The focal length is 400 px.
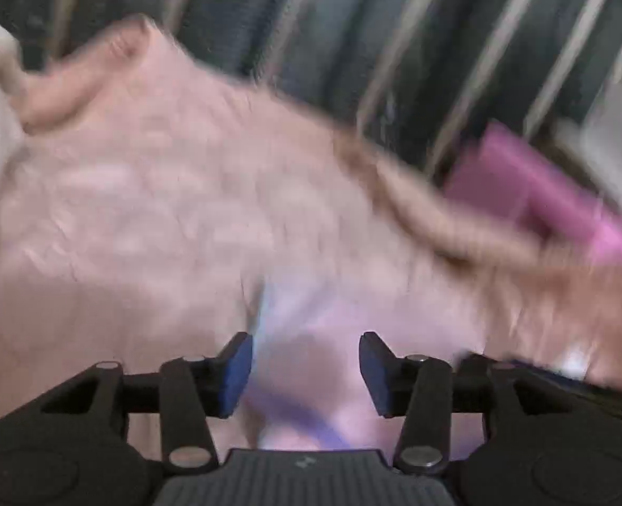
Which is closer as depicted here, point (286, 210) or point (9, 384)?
point (9, 384)

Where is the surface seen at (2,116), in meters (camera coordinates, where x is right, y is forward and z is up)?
(-0.216, 0.202, 0.094)

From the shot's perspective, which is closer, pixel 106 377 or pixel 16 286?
pixel 106 377

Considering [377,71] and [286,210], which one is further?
[377,71]

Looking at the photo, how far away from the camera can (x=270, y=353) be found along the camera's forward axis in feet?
0.717

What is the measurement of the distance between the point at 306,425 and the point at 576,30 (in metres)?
0.651

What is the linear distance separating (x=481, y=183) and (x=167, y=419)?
0.525 metres

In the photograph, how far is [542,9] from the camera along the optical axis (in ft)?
1.418

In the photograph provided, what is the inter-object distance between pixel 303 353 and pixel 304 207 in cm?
17.5

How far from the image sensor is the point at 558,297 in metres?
0.349

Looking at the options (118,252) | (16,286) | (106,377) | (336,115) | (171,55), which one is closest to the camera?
(106,377)

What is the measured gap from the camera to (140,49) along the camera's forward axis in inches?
13.39

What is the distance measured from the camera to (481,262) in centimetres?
37.1

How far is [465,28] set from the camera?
18.86 inches

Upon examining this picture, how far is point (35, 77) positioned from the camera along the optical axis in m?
0.285

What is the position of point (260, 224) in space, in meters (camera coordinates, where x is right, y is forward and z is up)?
(-0.041, 0.320, 0.023)

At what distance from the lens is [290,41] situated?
0.414 meters

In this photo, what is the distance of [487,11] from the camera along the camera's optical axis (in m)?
0.444

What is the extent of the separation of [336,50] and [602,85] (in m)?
0.475

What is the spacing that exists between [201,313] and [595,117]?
65.4 centimetres

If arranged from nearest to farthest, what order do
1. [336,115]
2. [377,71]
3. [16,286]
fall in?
[16,286] → [377,71] → [336,115]

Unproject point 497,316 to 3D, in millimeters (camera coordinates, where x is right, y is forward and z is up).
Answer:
(167, 323, -57)

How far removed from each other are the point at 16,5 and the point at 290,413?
0.580 meters
